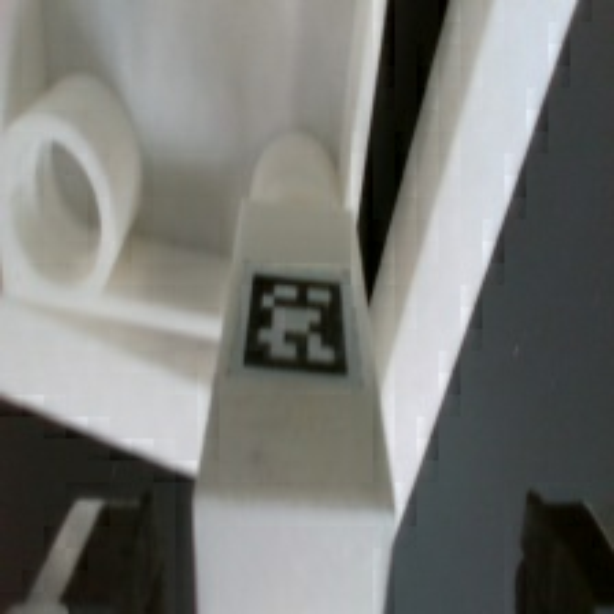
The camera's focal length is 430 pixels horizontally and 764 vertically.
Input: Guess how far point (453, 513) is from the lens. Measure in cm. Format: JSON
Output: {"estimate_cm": 19.8}
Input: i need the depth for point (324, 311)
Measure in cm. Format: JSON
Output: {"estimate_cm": 9.2}
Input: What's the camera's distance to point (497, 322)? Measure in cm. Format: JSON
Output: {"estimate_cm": 17.1}
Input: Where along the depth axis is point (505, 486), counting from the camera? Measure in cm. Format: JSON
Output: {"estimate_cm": 19.5}
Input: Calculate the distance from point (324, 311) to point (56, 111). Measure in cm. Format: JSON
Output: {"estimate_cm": 8.2}
